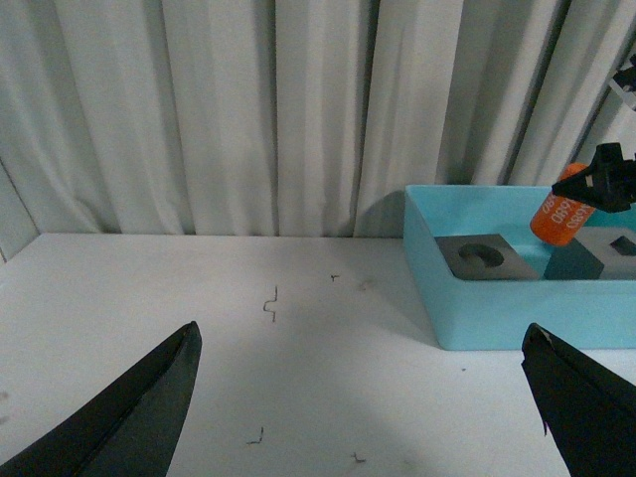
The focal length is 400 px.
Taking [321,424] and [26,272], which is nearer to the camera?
[321,424]

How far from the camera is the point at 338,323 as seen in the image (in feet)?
1.576

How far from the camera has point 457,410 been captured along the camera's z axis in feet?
1.244

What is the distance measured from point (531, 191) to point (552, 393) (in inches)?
22.56

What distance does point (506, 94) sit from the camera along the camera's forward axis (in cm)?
51.6

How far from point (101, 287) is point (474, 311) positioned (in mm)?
467

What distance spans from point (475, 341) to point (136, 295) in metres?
0.420

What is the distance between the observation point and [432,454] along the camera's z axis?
34.2 centimetres

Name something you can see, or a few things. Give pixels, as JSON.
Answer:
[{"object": "box", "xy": [477, 303]}]

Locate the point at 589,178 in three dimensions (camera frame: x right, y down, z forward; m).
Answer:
(0.260, -0.063, 0.375)

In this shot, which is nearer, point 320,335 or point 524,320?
point 524,320

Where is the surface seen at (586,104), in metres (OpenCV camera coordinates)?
(0.358, -0.186, 0.522)

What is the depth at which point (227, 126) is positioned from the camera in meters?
0.532

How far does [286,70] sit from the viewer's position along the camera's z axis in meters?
0.489

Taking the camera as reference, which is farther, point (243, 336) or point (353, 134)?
point (353, 134)

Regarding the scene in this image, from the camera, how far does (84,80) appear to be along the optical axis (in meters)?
0.491

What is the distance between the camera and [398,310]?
0.501 m

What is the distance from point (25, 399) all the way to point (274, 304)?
27.2 cm
